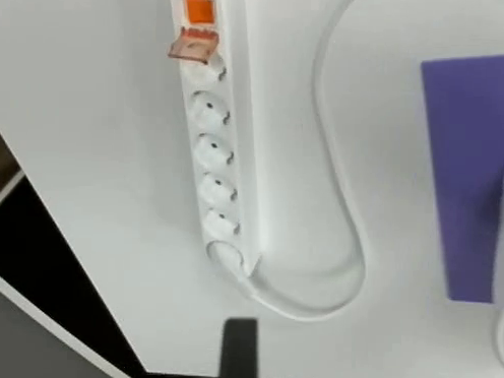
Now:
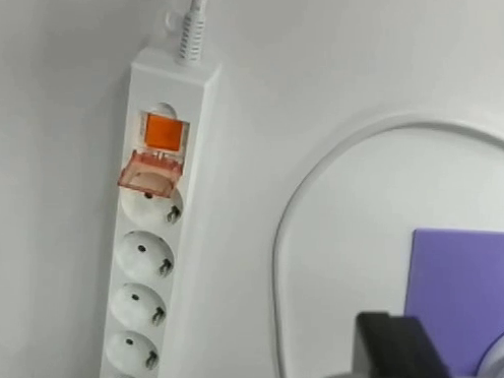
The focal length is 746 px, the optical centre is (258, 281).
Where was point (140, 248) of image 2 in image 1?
[208, 104]
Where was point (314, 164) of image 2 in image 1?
[329, 17]
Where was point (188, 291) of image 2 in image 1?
[257, 136]
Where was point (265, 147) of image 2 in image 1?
[289, 8]
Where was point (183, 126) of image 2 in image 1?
[212, 2]
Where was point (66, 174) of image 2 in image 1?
[151, 52]
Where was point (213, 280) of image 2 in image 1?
[274, 125]
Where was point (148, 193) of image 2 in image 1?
[196, 59]
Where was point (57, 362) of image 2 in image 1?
[176, 203]
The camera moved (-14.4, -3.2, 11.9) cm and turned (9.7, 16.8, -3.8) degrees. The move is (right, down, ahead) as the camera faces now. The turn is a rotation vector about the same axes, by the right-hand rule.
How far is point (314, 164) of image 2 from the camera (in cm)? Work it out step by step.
Same point in image 1: (329, 17)
Lens distortion: small
Corrected for the turn = (329, 17) rotated by (-9.7, -16.8, 3.8) degrees = (122, 149)
Shift in x = 122 - 314 = -192 px
Pixels from centre = 122 - 258 = -136 px
Depth = (focal length · move right - pixels from centre · move ahead) / shift = (746 · (-14.4) - (-136) · 11.9) / (-192) = (-10742.4 - (-1618.4)) / (-192) = -9124 / (-192) = 47.5 cm
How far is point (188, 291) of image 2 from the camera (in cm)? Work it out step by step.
Same point in image 1: (257, 136)
Lens distortion: small
Corrected for the turn = (257, 136) rotated by (-9.7, -16.8, 3.8) degrees = (39, 254)
Shift in x = 39 - 188 = -149 px
Pixels from centre = 39 - 258 = -219 px
Depth = (focal length · move right - pixels from centre · move ahead) / shift = (746 · (-14.4) - (-219) · 11.9) / (-149) = (-10742.4 - (-2606.1)) / (-149) = -8136.3 / (-149) = 54.6 cm
